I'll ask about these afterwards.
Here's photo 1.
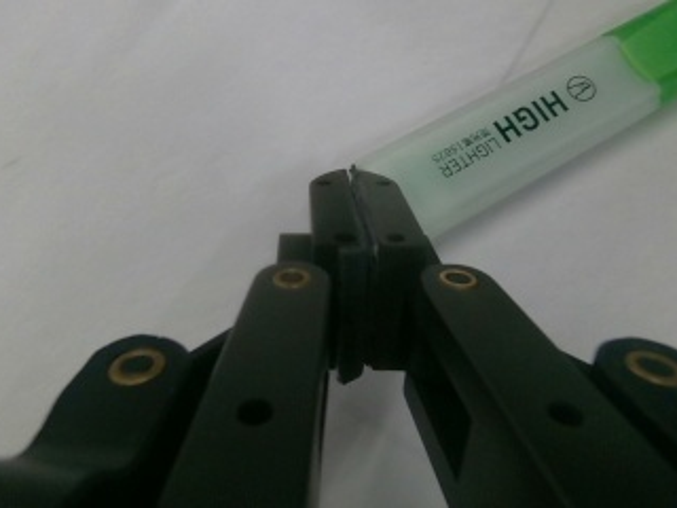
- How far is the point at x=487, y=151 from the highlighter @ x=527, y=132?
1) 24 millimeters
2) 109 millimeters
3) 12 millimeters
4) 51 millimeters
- 3) 12 millimeters
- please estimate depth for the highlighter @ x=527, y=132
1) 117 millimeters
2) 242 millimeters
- 1) 117 millimeters
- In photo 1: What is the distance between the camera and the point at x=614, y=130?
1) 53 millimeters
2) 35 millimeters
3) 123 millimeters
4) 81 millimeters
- 3) 123 millimeters
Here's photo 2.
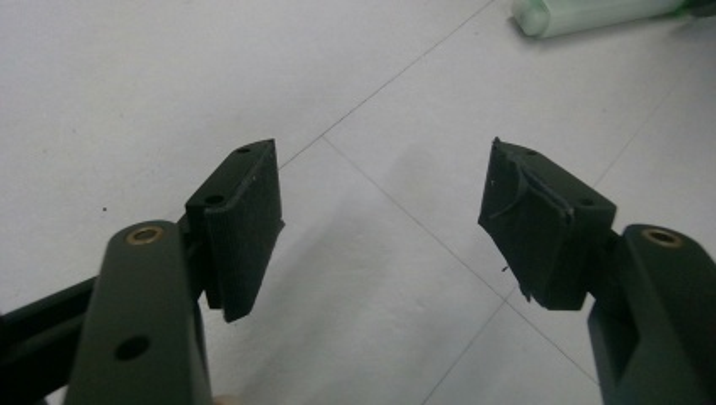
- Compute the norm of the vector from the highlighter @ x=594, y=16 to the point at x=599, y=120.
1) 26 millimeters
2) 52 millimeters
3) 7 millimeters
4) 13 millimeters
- 2) 52 millimeters
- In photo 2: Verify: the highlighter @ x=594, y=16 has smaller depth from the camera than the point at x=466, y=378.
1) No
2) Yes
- 1) No
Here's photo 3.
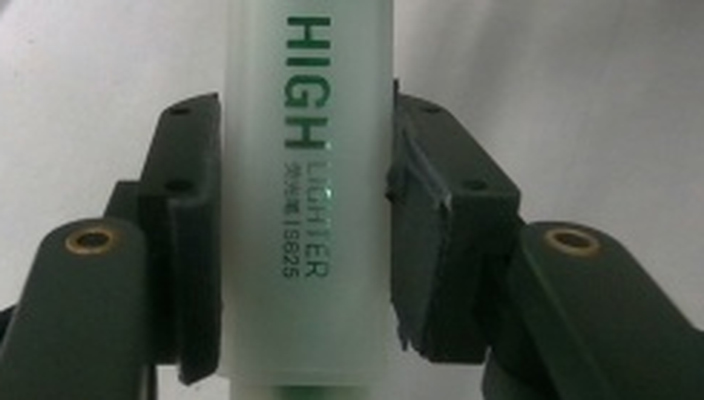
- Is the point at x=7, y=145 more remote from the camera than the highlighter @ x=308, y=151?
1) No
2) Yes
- 2) Yes
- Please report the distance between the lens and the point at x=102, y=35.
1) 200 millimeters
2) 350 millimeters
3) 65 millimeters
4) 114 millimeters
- 1) 200 millimeters
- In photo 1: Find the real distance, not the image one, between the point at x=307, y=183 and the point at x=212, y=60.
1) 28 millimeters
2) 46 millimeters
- 2) 46 millimeters
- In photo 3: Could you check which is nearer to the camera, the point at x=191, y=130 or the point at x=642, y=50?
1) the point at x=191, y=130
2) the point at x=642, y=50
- 1) the point at x=191, y=130
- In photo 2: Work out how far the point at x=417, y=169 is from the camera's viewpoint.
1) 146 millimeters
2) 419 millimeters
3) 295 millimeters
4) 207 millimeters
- 1) 146 millimeters
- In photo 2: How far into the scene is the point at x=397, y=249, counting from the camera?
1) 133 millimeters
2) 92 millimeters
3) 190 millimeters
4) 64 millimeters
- 1) 133 millimeters
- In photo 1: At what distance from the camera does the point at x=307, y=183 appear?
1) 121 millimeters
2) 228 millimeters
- 1) 121 millimeters
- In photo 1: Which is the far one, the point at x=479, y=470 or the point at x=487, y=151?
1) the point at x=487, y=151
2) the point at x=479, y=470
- 1) the point at x=487, y=151
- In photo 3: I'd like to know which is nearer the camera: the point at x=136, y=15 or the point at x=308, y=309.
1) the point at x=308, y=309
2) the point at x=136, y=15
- 1) the point at x=308, y=309
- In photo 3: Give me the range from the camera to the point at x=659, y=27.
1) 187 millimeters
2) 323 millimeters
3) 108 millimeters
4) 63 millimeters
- 1) 187 millimeters
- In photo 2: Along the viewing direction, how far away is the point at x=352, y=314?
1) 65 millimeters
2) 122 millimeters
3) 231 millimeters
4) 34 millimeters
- 2) 122 millimeters
